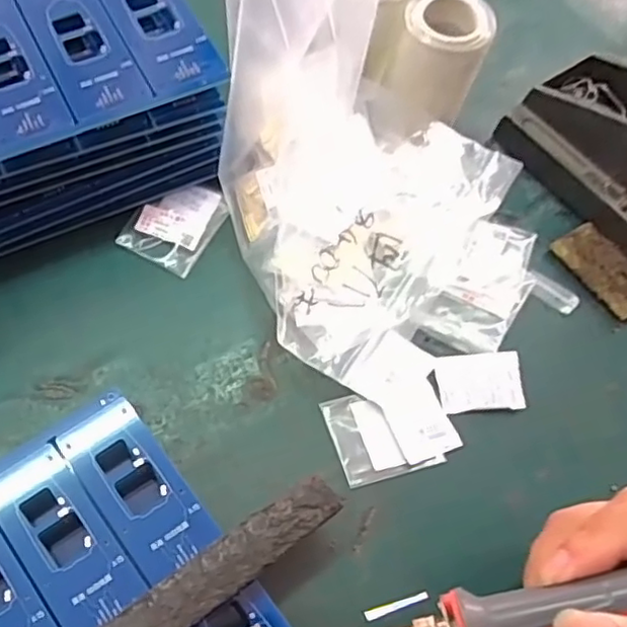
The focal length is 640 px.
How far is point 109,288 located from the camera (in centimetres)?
34.5

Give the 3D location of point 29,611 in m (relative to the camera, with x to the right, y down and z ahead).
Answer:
(-0.120, 0.126, 0.237)

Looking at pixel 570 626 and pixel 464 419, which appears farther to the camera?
pixel 464 419

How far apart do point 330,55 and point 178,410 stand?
19.4 cm

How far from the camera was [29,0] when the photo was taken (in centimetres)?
35.4

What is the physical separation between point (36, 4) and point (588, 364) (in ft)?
1.136

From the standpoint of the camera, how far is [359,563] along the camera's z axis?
293mm

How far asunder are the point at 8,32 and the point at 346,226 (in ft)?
0.667

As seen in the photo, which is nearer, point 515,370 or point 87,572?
point 87,572

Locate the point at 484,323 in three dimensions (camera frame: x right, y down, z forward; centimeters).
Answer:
(8.8, 1.0, 37.2)

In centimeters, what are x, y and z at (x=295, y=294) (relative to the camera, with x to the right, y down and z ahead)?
(-1.2, -0.8, 34.7)

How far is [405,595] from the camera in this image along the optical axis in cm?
29.0

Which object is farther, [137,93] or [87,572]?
[137,93]

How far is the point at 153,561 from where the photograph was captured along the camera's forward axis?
0.258 meters

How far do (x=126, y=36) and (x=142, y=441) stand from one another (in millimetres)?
210

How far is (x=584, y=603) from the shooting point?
0.224 metres

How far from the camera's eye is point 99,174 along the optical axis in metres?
0.345

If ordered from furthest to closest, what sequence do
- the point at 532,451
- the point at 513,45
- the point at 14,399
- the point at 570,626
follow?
the point at 513,45 > the point at 532,451 > the point at 14,399 > the point at 570,626

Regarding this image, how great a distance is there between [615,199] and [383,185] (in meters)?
0.126

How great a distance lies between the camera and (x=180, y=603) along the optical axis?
9.28 inches

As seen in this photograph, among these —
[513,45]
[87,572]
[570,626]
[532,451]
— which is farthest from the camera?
[513,45]

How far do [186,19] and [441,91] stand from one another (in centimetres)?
14.4

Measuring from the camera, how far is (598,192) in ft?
1.342
